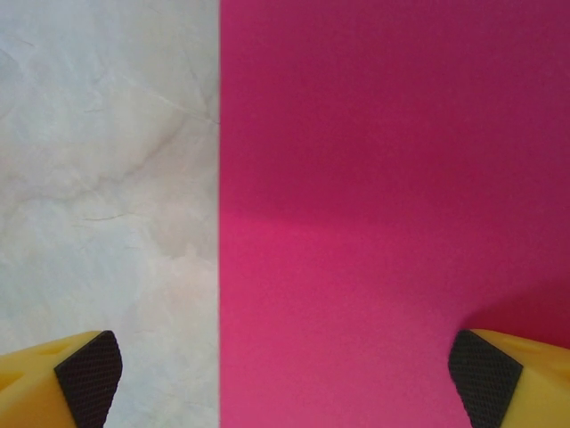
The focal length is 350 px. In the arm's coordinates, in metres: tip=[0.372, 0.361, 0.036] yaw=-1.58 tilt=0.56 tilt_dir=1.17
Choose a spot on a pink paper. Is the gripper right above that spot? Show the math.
Pink paper: at (394, 200)
Where the gripper would land: (321, 309)
Error right in the image ≈ 0.021 m
Error up in the image ≈ 0.037 m
Image right, in the arm's axes = (cos(yaw), sin(yaw)) = (cos(-1.58), sin(-1.58)) = (-0.009, -1.000)
Image up, in the arm's axes = (-sin(yaw), cos(yaw)) = (1.000, -0.009)
Move = error right × image right + error up × image up = 0.021 × (-0.009, -1.000) + 0.037 × (1.000, -0.009) = (0.037, -0.021) m
Goal = tip + move = (0.372, 0.361) + (0.037, -0.021) = (0.409, 0.340) m
Distance to move = √(0.037² + (-0.021)²) = 0.043 m
Lined up (within 0.02 m)? 0.043 ≥ 0.02, so no
